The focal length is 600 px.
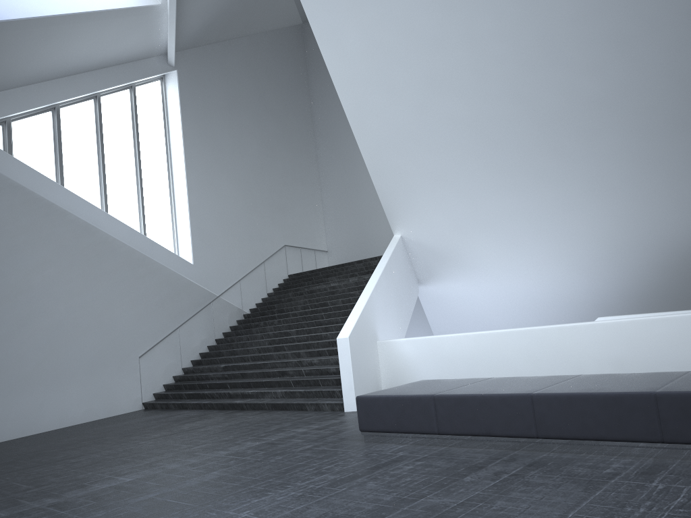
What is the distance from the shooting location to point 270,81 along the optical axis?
22.8 m

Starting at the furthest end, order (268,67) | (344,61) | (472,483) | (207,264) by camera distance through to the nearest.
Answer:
1. (268,67)
2. (207,264)
3. (344,61)
4. (472,483)

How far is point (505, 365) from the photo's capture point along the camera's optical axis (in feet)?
33.5

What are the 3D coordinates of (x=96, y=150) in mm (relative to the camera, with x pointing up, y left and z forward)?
(2788, 6362, 15310)

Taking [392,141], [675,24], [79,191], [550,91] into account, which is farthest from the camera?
[79,191]

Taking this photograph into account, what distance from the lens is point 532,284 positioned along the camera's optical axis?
1480 cm

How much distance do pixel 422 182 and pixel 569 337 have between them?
216 inches

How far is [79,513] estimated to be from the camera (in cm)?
551

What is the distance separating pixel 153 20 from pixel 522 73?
9.78m

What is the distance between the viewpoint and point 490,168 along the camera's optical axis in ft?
40.1

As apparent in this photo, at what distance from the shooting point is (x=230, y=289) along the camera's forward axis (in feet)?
60.9

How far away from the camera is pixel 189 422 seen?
11132mm

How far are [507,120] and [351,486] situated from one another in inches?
308

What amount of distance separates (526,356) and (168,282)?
999 cm

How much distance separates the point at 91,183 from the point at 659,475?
1409 cm

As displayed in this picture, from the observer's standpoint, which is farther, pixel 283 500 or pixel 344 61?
pixel 344 61

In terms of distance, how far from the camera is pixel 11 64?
472 inches

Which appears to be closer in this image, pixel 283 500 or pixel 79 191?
pixel 283 500

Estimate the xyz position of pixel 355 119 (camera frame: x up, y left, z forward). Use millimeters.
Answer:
(3051, -214, 13101)

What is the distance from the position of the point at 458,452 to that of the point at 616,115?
6.47 m

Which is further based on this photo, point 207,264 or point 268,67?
point 268,67

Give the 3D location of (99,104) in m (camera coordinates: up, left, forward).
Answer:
(4.00, 6.38, 15.52)

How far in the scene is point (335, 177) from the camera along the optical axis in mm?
24704
